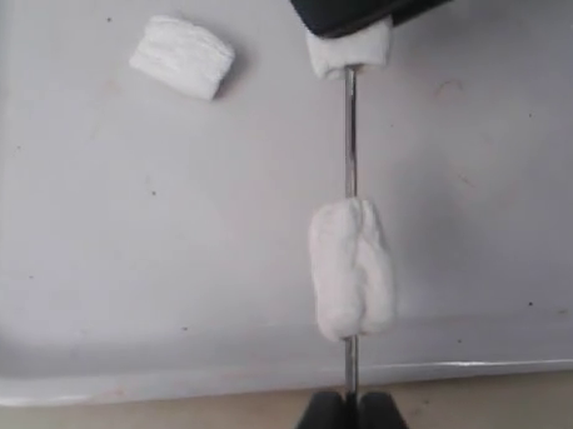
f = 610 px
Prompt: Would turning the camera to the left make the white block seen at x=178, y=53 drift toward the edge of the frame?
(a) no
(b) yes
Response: a

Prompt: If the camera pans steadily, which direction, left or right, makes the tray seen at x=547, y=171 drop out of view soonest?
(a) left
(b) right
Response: a

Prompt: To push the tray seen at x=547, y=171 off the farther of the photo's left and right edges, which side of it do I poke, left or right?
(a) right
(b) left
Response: a

